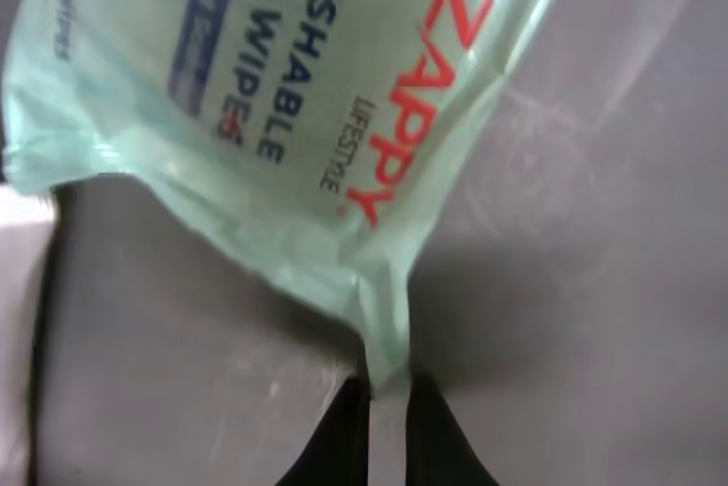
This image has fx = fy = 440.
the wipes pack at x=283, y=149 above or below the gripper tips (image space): above
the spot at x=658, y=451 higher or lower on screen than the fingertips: lower
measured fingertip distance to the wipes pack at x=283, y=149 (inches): 2
